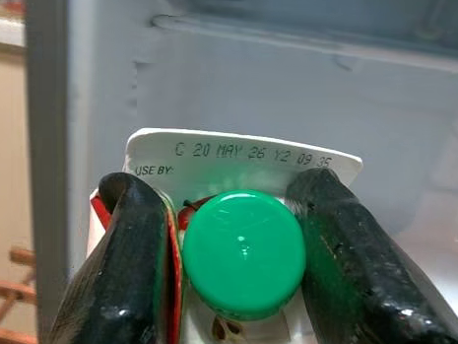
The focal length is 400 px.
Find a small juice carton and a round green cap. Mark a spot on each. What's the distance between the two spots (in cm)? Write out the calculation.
Small juice carton: at (245, 331), depth ≈ 9.2 cm
Round green cap: at (245, 252), depth ≈ 8.4 cm
Difference across the image ≈ 2.0 cm
Depth difference = 9.2 - 8.4 = 0.8 cm
Straight-line distance = √(difference across the image² + depth difference²) = √(2.0² + 0.8²) = 2.2 cm
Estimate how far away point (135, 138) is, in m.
0.092
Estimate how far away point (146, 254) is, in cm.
6.9
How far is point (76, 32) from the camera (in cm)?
18.4
